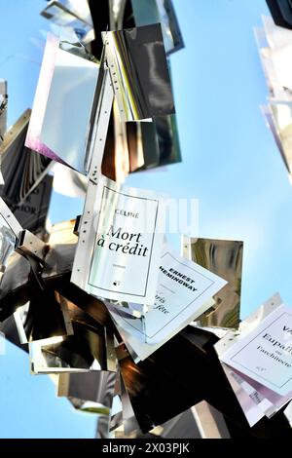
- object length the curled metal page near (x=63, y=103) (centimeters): 19
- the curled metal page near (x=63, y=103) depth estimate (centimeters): 206
